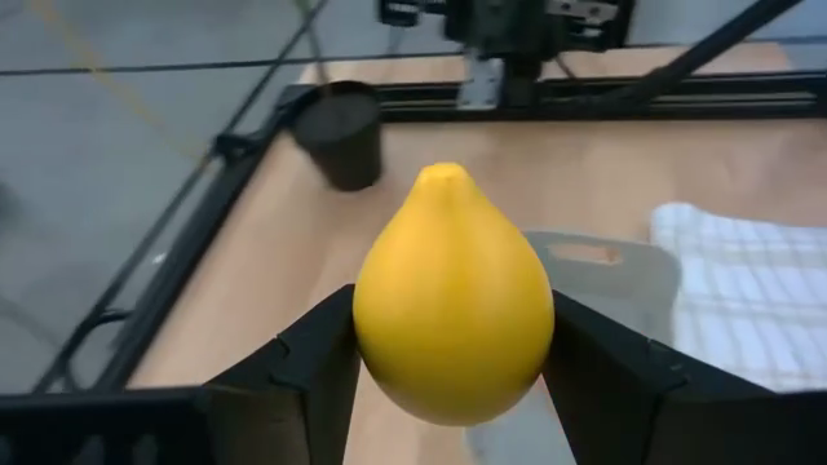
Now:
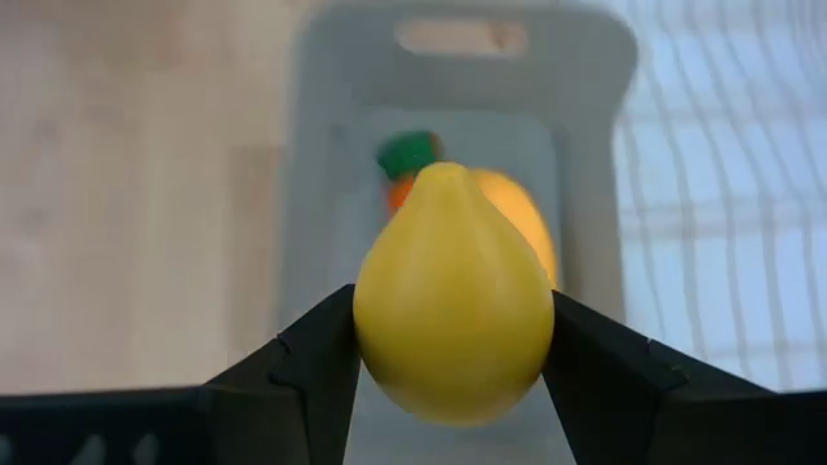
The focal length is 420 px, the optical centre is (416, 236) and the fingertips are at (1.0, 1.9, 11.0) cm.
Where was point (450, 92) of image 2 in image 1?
[580, 281]
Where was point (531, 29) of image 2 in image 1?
[627, 252]
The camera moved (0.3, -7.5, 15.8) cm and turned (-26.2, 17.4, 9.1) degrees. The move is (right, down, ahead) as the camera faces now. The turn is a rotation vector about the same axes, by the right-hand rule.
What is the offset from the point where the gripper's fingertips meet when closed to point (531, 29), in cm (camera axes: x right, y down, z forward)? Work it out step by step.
Match in image 1: (627, 252)
Lens distortion: small
Without the rotation = (627, 252) rotated by (26.2, -17.4, -9.1) degrees = (481, 32)
Disparity in x = 481 - 531 = -50 px
Pixels from centre = 481 - 416 = 65 px
Depth = (focal length · move right - pixels from centre · move ahead) / disparity = (420 · 0.3 - 65 · 15.8) / (-50) = (126 - 1027) / (-50) = -901 / (-50) = 18.0 cm
Right of the camera = (x - centre x) · depth / focal length = (531 - 416) · 18.0 / 420 = 4.9 cm
Down from the camera = (y - centre y) · depth / focal length = (29 - 236) · 18.0 / 420 = -8.9 cm
From the fingertips = (right, down, depth) - fingertips = (4.9, -8.9, 18.0) - (1.0, 1.9, 11.0) = (3.9, -10.8, 7.0) cm
If I closed now, would that point be between the fingertips? no
